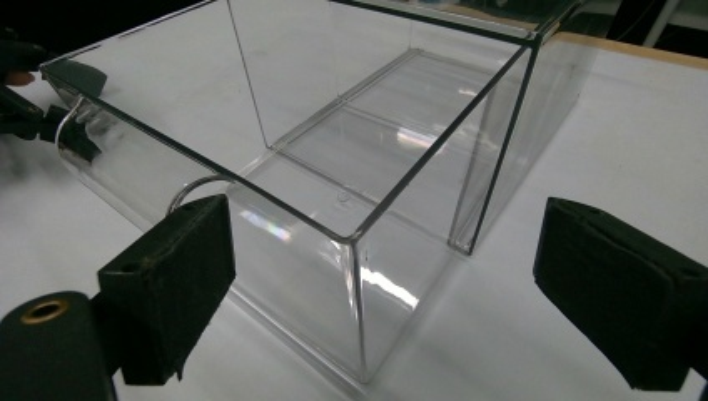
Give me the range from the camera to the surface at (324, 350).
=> roughly 149 millimetres
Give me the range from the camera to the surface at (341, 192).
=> roughly 223 millimetres
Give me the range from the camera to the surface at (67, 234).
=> roughly 211 millimetres
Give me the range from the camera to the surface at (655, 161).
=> roughly 231 millimetres
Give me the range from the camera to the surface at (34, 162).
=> roughly 258 millimetres
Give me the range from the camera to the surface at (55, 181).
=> roughly 243 millimetres
